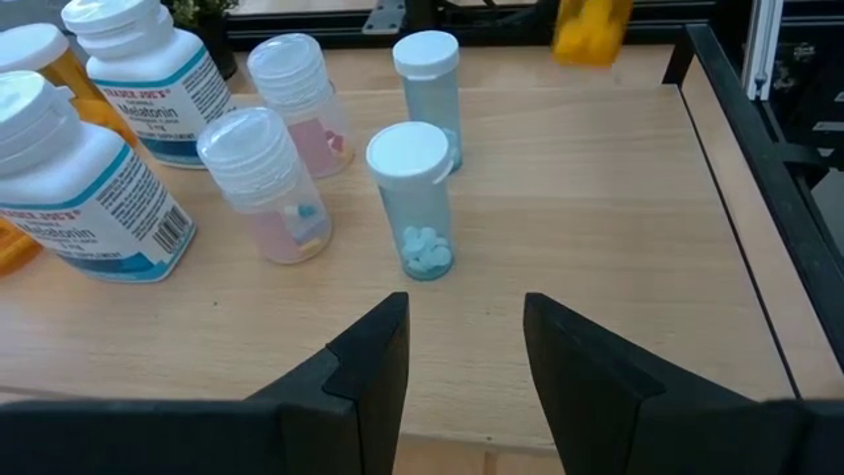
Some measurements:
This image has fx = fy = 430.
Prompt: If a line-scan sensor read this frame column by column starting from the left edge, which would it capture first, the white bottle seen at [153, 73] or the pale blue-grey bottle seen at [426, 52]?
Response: the white bottle

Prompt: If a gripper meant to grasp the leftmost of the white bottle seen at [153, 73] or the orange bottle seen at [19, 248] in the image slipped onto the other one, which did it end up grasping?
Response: the white bottle

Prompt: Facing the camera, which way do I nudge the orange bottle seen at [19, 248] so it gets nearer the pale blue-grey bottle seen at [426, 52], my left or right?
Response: left

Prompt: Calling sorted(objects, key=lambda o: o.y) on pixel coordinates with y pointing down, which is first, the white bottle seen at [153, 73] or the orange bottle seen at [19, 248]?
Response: the white bottle

